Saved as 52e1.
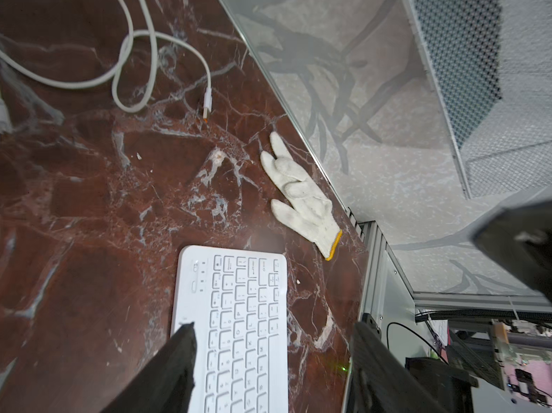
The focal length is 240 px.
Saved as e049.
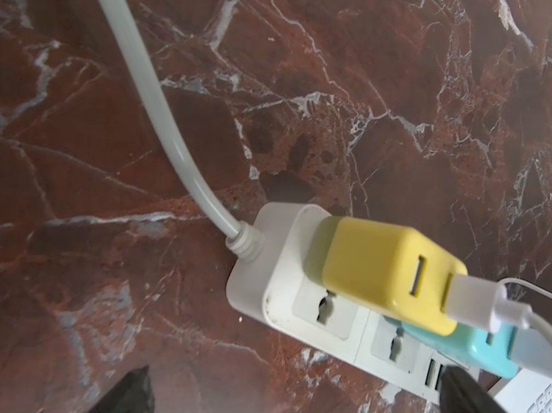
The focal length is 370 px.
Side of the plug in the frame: right.
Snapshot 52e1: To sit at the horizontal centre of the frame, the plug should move right.
